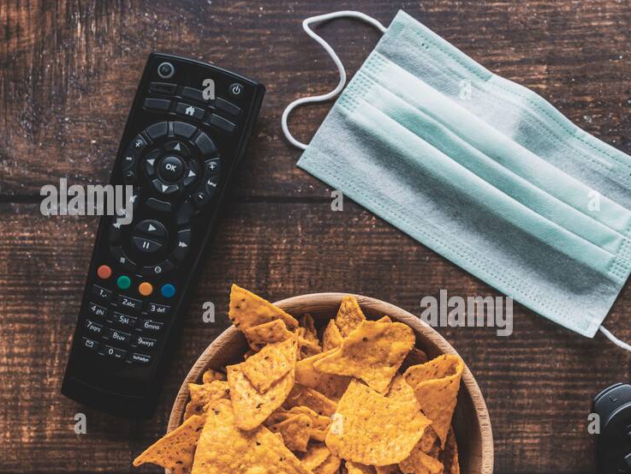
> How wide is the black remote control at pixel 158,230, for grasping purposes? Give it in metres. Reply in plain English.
0.053 meters, roughly.
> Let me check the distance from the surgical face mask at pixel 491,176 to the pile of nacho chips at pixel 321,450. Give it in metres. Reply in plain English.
My estimate is 0.176 meters.
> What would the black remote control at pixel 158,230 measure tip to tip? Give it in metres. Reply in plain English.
Roughly 0.183 meters at its longest.
